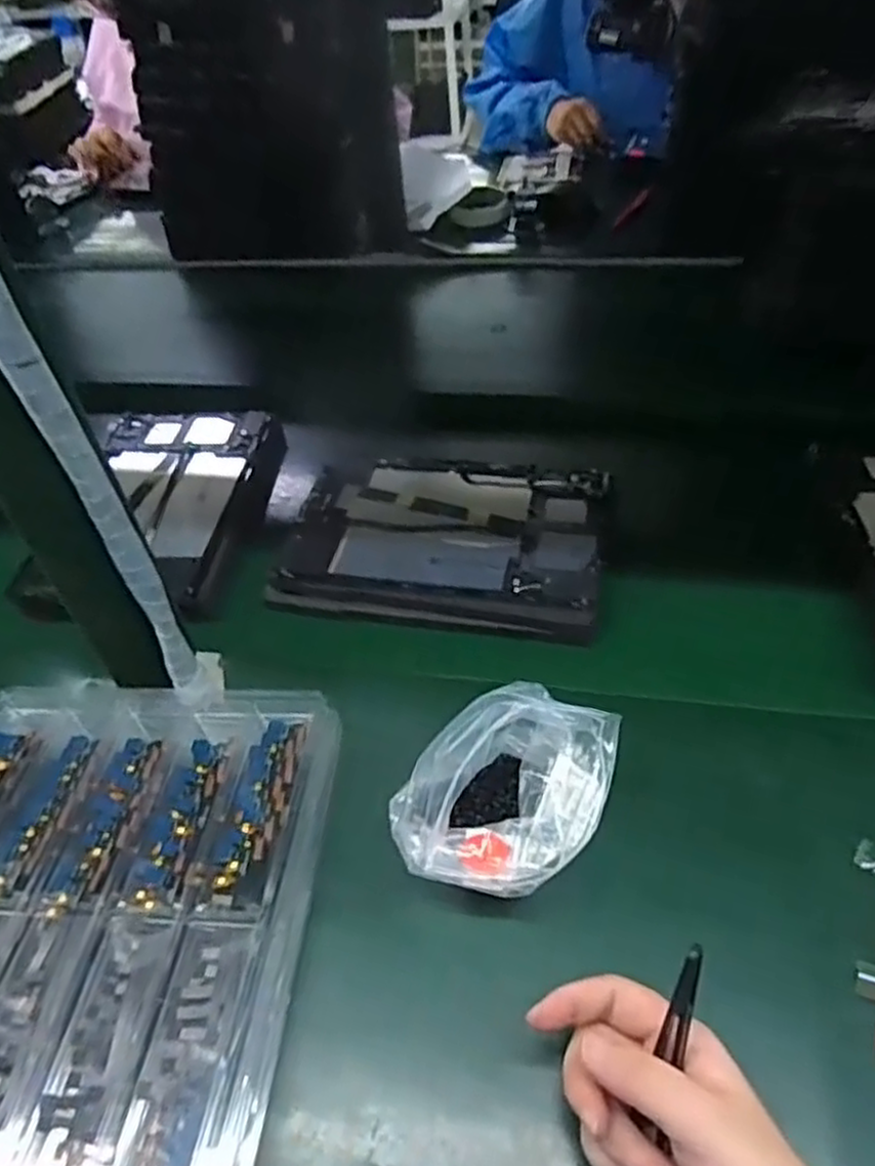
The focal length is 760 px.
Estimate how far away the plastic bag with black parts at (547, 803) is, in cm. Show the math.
Edges: (390, 800), (607, 800)
Real size: about 11.4 cm
Apparent size = 607 - 390 = 217 px
Depth = focal length * real size / apparent size = 760 * 11.4 / 217 = 39.9 cm
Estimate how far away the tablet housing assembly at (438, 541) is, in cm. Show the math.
Edges: (285, 545), (602, 576)
Real size: about 24.5 cm
Apparent size = sqrt((602 - 285)^2 + (576 - 545)^2) = 319 px
Depth = focal length * real size / apparent size = 760 * 24.5 / 319 = 58.4 cm
